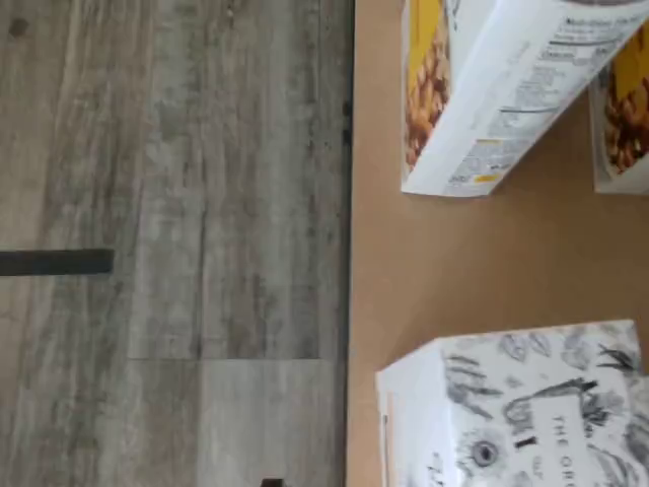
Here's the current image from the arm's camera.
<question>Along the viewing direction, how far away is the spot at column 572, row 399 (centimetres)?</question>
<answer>18.5</answer>
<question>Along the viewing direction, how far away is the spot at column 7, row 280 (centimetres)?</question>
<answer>44.4</answer>
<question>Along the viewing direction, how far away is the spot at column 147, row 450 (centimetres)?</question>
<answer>41.8</answer>
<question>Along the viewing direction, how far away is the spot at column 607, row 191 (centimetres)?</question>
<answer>39.9</answer>
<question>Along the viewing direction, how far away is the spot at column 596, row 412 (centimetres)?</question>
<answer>18.4</answer>
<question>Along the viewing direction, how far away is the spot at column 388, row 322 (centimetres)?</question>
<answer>37.6</answer>
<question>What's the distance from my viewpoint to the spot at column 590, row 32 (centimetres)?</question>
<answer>22.5</answer>
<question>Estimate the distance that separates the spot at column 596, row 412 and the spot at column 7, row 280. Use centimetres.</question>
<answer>40.8</answer>
